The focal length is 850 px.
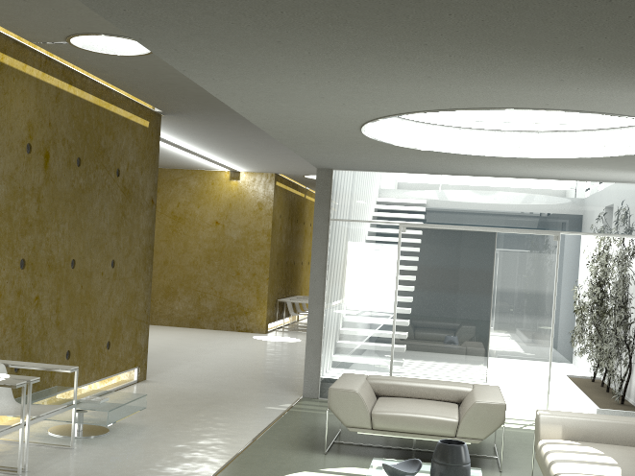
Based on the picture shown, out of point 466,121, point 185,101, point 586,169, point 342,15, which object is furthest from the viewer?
point 185,101

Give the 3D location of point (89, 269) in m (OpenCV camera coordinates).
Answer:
(-2.34, 0.32, 8.71)

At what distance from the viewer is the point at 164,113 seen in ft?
34.4

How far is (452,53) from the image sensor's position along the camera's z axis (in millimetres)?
4161

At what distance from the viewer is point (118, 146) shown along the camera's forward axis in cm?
930

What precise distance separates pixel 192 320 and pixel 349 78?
13.3m

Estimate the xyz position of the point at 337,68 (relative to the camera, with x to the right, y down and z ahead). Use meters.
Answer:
(0.11, -0.91, 4.64)

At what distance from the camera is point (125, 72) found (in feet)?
26.6

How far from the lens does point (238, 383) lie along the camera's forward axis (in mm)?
10703

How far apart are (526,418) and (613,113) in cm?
492

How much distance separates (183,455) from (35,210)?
2.55 meters

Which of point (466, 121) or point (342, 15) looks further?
point (466, 121)

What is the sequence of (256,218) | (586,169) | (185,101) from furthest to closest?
1. (256,218)
2. (185,101)
3. (586,169)

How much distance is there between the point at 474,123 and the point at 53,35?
3713 mm

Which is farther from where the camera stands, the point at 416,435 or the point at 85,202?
the point at 85,202

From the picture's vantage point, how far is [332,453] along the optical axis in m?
7.22

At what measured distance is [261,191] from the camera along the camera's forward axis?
17.4 m

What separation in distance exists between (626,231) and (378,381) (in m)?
3.57

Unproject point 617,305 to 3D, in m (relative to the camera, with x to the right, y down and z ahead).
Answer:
(3.52, 0.80, 10.04)

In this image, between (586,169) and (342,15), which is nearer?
(342,15)

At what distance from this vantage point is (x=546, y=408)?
31.2 ft

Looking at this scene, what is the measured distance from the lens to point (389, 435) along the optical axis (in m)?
7.08

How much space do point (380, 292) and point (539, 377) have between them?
202 centimetres
